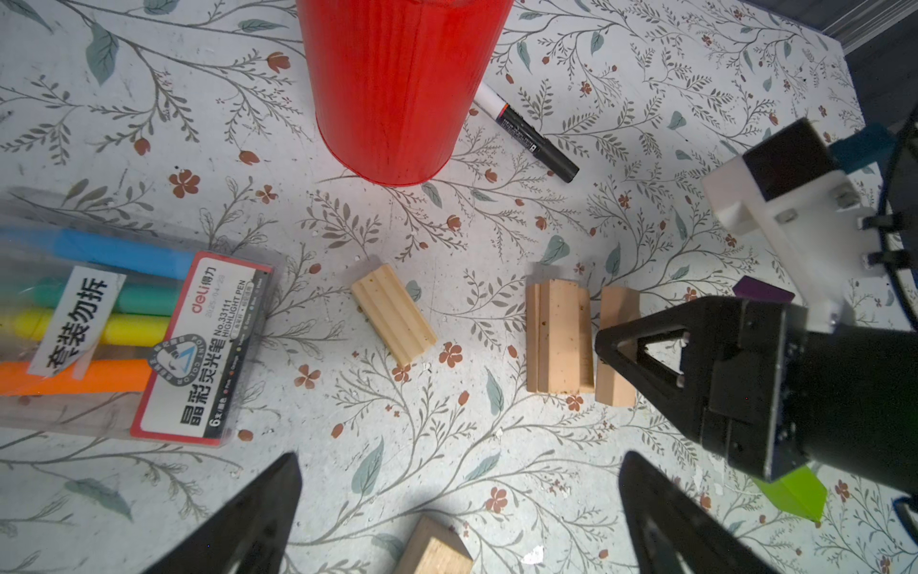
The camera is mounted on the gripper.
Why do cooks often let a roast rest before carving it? Resting helps the meat hold on to its juices when it is sliced.
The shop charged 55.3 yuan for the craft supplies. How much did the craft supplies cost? 55.3 yuan
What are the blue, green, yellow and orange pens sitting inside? A clear plastic case
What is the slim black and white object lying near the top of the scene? A marker pen
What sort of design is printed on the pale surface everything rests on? It has a botanical print of curling stems, grey-green leaves and small reddish-brown flowers.
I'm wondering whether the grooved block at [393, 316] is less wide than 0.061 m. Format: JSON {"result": true}
